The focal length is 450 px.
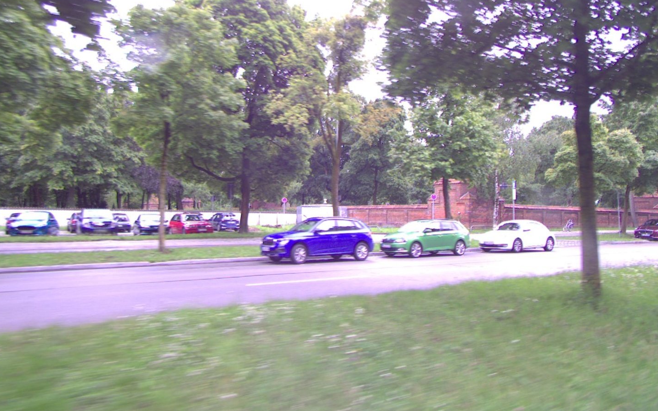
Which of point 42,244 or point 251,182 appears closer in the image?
point 42,244

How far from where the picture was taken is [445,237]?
18.9m

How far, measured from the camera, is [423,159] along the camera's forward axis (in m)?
21.4

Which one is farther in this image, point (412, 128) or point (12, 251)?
point (412, 128)

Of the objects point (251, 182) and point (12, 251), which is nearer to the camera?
point (12, 251)

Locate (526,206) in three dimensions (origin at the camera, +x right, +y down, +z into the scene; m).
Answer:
(18.38, 0.11, 43.18)

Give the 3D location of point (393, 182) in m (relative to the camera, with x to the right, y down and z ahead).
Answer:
(8.20, -2.84, 58.76)

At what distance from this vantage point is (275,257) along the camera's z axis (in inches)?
612

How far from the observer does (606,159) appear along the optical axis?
29.7 m

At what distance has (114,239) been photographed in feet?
61.8

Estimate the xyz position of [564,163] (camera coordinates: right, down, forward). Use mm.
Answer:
(15564, -2682, 30838)

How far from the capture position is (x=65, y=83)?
43.9ft

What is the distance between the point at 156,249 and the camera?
15.5 metres

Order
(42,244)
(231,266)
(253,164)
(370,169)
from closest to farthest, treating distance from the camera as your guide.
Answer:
(231,266), (42,244), (253,164), (370,169)

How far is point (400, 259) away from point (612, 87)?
8.15m

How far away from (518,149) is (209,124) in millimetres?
27227

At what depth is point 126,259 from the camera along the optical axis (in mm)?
13946

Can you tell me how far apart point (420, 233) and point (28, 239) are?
15799 millimetres

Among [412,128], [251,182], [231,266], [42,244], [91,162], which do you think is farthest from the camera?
[91,162]

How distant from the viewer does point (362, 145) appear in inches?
2253

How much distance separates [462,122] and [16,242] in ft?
63.8

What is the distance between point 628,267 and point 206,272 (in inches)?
382

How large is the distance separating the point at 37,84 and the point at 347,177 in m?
52.2
